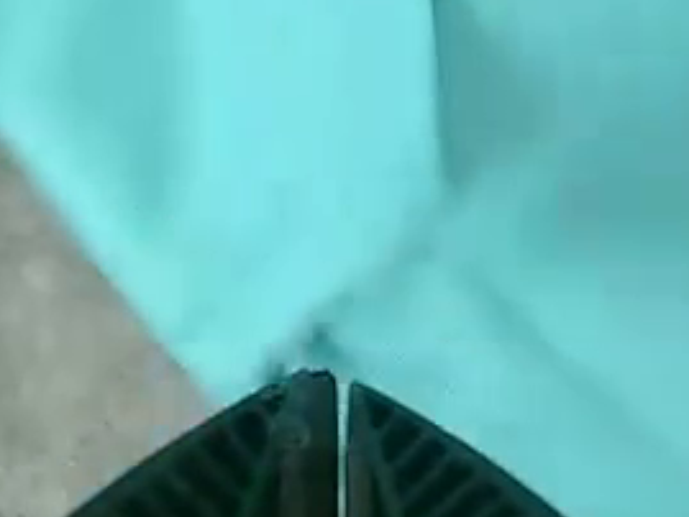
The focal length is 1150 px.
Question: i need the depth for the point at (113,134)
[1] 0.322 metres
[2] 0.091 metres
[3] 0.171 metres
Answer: 3

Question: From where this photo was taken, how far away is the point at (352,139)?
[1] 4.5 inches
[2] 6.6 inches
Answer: 2

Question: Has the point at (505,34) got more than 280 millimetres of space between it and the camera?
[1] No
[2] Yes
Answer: 1

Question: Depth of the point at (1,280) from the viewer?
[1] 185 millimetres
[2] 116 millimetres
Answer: 1

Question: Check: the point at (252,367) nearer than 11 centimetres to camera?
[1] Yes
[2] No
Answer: 2

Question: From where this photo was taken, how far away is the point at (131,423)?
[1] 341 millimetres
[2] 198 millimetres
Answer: 2

